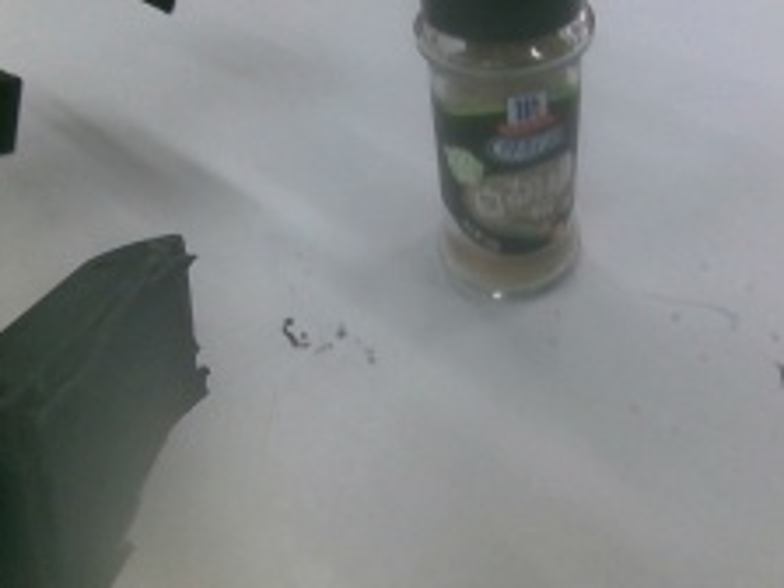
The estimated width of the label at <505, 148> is 33 mm.
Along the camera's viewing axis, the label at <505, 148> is 183 mm out.
